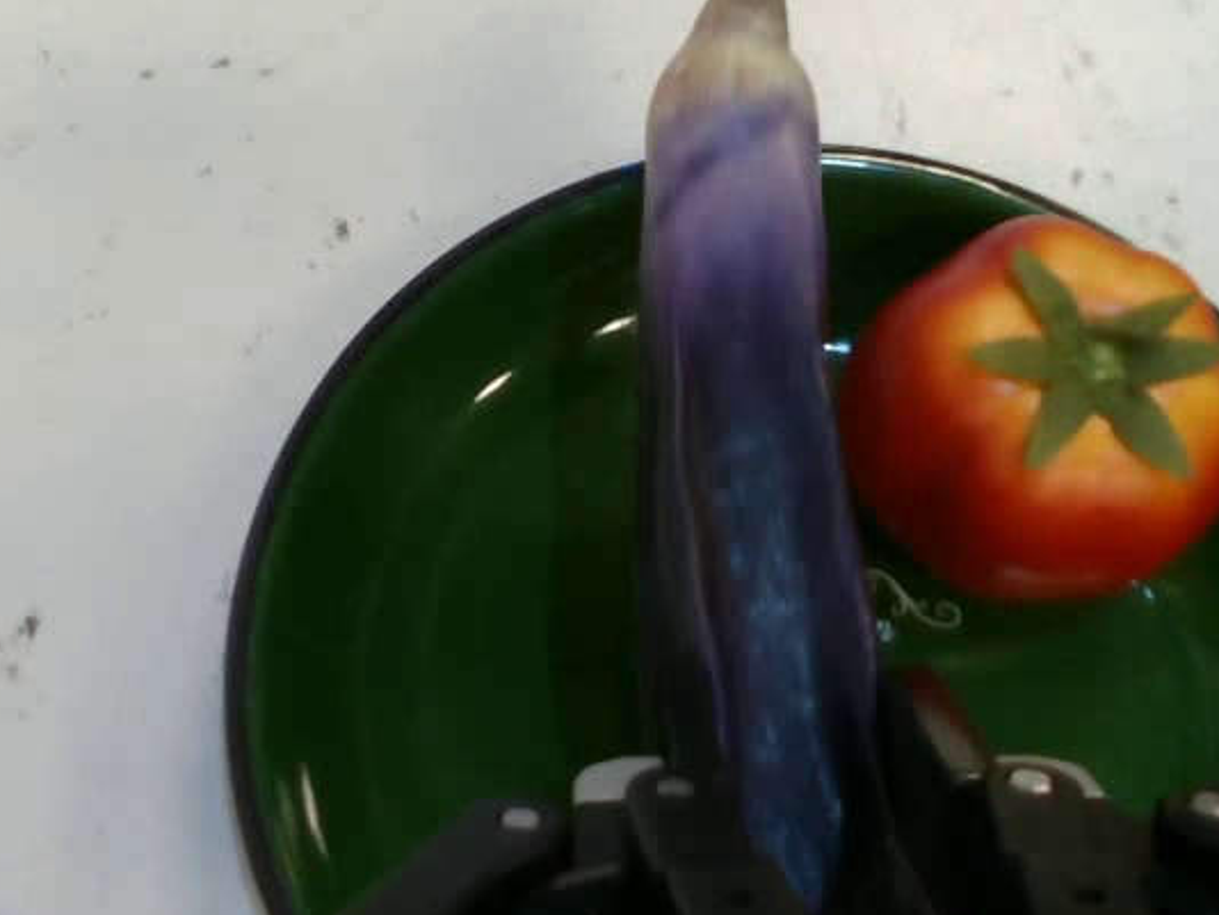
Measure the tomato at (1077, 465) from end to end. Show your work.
Real size: about 7.0 cm
Edge pixels: (938, 265), (1153, 574)
Size in pixels = sqrt((1153 - 938)^2 + (574 - 265)^2) = 376 px
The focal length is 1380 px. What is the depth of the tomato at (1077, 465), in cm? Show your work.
Depth = focal length * real size / size in pixels = 1380 * 7.0 / 376 = 25.7 cm
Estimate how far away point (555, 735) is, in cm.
28.4
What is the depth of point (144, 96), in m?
0.341
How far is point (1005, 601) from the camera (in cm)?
29.7
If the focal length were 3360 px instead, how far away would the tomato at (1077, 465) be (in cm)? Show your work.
Depth = focal length * real size / size in pixels = 3360 * 7.0 / 376 = 62.6 cm
